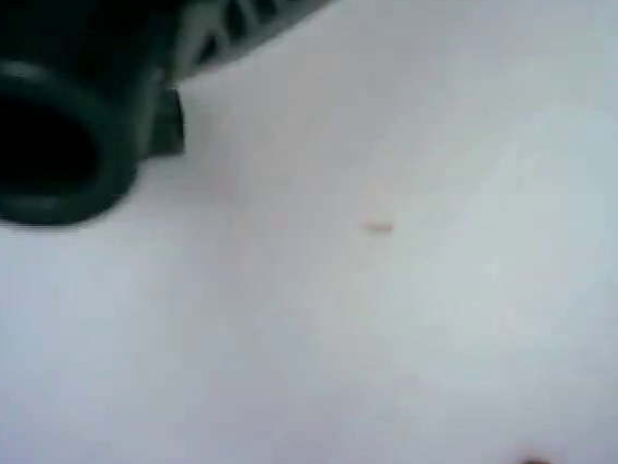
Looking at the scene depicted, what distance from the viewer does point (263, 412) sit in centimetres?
24.1

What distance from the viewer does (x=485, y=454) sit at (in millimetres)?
239

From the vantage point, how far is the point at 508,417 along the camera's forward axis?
0.809 feet

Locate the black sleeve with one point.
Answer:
(38,147)

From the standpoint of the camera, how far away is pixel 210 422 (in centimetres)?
23.8

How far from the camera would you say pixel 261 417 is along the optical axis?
240mm

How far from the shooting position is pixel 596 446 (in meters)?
0.244

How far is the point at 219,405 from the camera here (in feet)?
0.790
